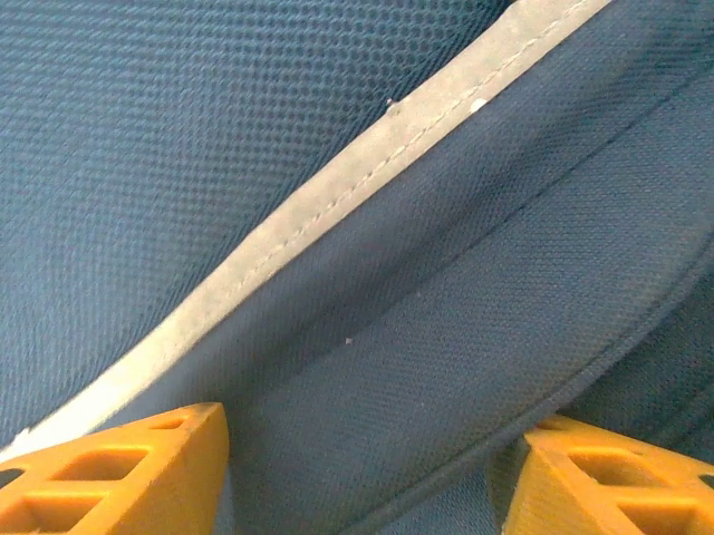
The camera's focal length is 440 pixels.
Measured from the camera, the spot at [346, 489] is 83mm away.
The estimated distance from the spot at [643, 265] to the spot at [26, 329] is 119mm.
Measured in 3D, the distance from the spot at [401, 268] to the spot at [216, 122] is 42mm.
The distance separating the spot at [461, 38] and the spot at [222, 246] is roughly 56mm.
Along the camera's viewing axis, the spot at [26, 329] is 90mm out.
